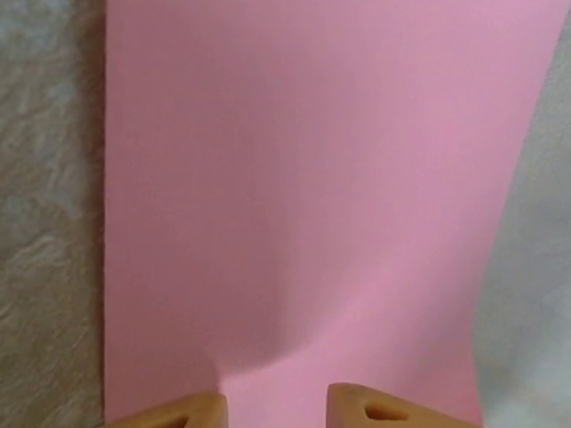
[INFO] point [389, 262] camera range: 11.1 centimeters
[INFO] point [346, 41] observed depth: 7.9 centimeters
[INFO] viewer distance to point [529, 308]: 18.0 centimeters
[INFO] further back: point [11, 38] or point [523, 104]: point [523, 104]
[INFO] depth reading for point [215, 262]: 8.0 centimeters
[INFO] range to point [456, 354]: 15.5 centimeters
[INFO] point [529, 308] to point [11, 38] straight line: 16.7 centimeters
